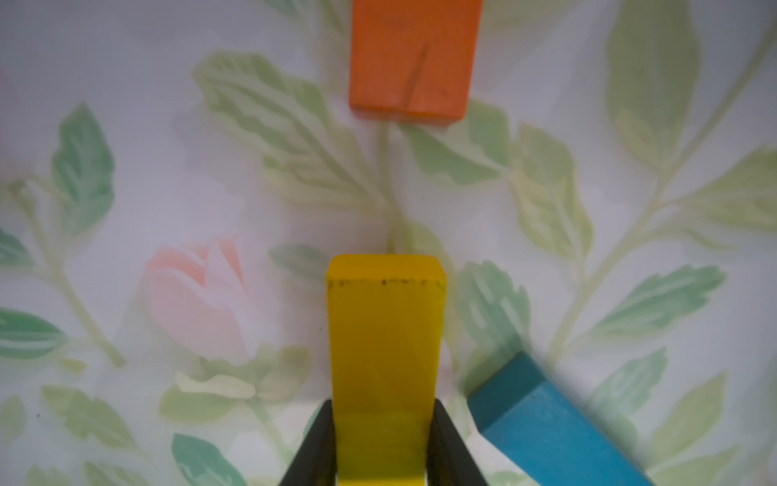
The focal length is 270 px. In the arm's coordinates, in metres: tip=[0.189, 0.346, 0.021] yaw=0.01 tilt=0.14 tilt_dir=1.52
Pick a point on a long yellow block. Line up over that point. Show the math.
Long yellow block: pixel (385, 328)
Spot straight below the gripper: (384, 403)
Gap right in the image: about 0.000 m
Gap up in the image: about 0.037 m
Image right, in the arm's axes = (cos(yaw), sin(yaw)) = (cos(0.01), sin(0.01)) = (1.000, 0.010)
Image up, in the arm's axes = (-sin(yaw), cos(yaw)) = (-0.010, 1.000)
Move = gap right * image right + gap up * image up = 0.000 * (1.000, 0.010) + 0.037 * (-0.010, 1.000) = (0.000, 0.037) m
Target = tip + move = (0.189, 0.346) + (0.000, 0.037) = (0.189, 0.383) m
Length of the move = sqrt(0.000^2 + 0.037^2) = 0.037 m
Lined up before moving (within 0.02 m)? 0.037 >= 0.02, so no
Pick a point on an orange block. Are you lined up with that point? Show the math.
Orange block: pixel (413, 59)
Spot straight below the gripper: (384, 403)
Gap right in the image: about 0.006 m
Gap up in the image: about 0.097 m
Image right, in the arm's axes = (cos(yaw), sin(yaw)) = (cos(0.01), sin(0.01)) = (1.000, 0.010)
Image up, in the arm's axes = (-sin(yaw), cos(yaw)) = (-0.010, 1.000)
Move = gap right * image right + gap up * image up = 0.006 * (1.000, 0.010) + 0.097 * (-0.010, 1.000) = (0.005, 0.097) m
Target = tip + move = (0.189, 0.346) + (0.005, 0.097) = (0.194, 0.443) m
Length of the move = sqrt(0.005^2 + 0.097^2) = 0.097 m
Lined up (within 0.02 m)? 0.097 >= 0.02, so no
